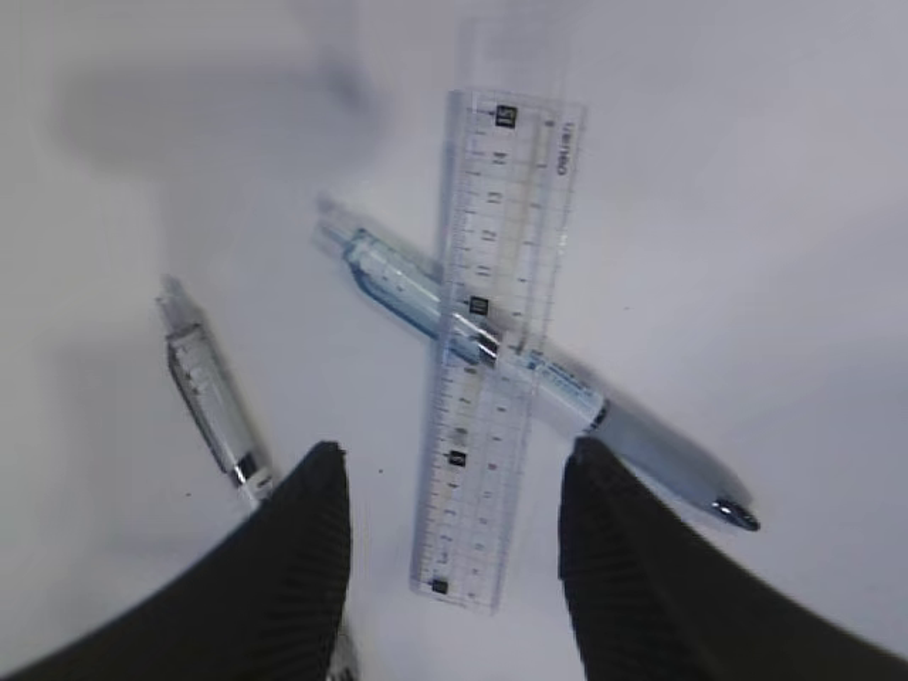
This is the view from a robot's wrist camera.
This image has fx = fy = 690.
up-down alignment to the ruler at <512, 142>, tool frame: Up: 4.1 cm.
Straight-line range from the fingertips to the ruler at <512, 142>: 8.6 cm.
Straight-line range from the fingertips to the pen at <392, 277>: 8.2 cm.
